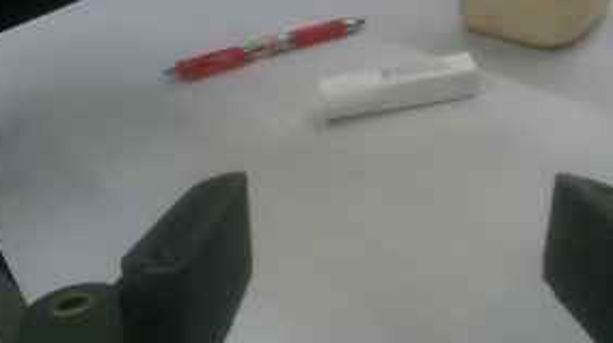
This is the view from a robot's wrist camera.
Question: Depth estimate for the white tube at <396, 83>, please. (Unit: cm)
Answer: 25.8 centimeters

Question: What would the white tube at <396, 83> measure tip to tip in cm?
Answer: 8.7 centimeters

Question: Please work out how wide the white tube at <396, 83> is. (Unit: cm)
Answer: 2.3 centimeters

